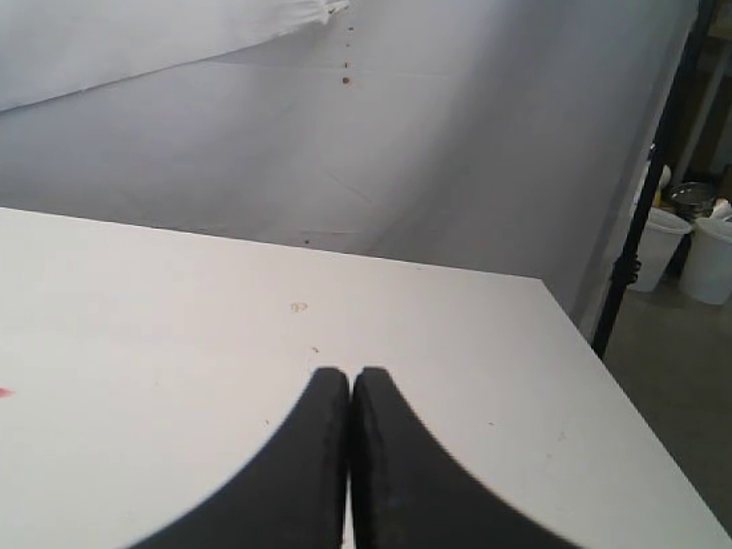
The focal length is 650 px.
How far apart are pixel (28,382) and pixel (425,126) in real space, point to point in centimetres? 68.4
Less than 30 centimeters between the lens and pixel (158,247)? No.
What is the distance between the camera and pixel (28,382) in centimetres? 43.1
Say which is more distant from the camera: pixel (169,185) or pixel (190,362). pixel (169,185)
